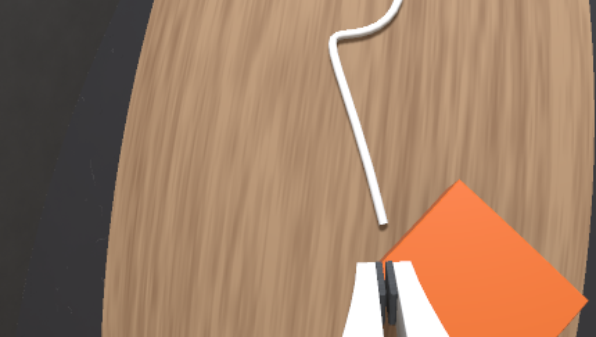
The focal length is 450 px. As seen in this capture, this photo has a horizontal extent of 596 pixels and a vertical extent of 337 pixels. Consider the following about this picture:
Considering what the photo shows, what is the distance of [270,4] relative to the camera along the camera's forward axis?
367 mm

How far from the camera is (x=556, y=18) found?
0.308m

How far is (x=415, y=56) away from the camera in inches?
13.11

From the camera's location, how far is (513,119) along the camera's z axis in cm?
31.0

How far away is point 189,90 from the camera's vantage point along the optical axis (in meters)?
0.375

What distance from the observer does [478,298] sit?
0.733 ft

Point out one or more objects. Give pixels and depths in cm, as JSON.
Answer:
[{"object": "box", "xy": [487, 286], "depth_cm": 22.3}]

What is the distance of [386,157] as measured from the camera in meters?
0.330

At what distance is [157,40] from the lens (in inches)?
15.34
